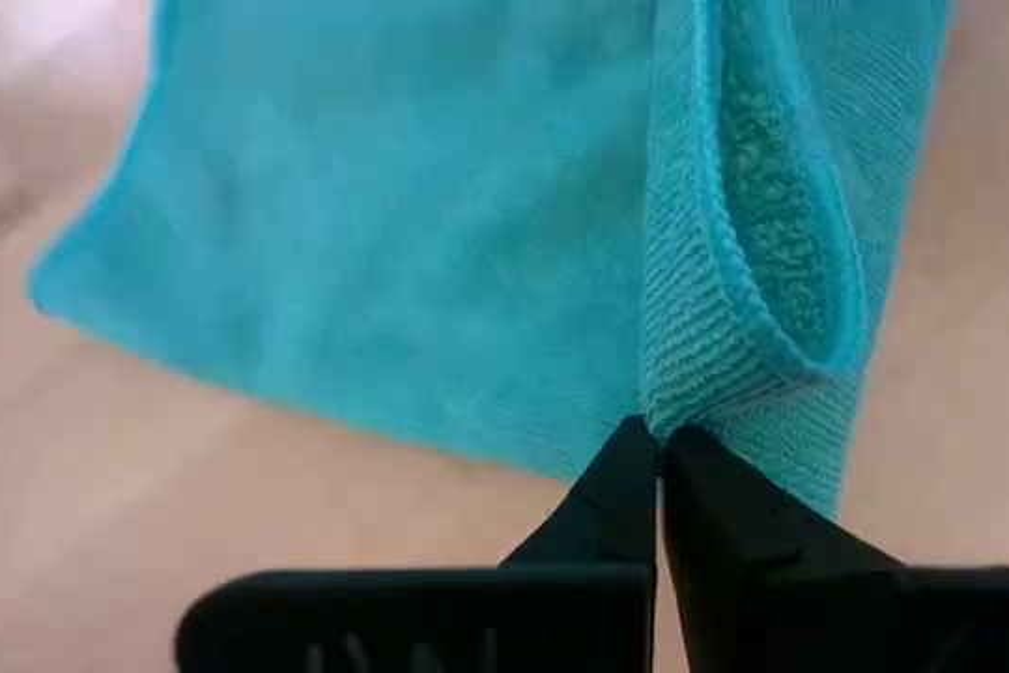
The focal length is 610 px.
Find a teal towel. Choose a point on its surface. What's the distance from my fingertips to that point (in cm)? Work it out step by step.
Where the fingertips would meet: pixel (648, 448), depth ~ 11.0 cm
Teal towel: pixel (481, 223), depth ~ 15.7 cm
Ahead = object depth - fingertip depth = 15.7 - 11.0 = 4.7 cm
Right of the fingertips ~ -3.9 cm
Down from the fingertips ~ -5.0 cm
Distance = sqrt(ahead**2 + right**2 + down**2) = sqrt(4.7**2 + (-3.9)**2 + (-5.0)**2) = 7.9 cm
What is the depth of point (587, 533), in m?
0.063
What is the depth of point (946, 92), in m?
0.153
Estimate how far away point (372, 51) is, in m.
0.169
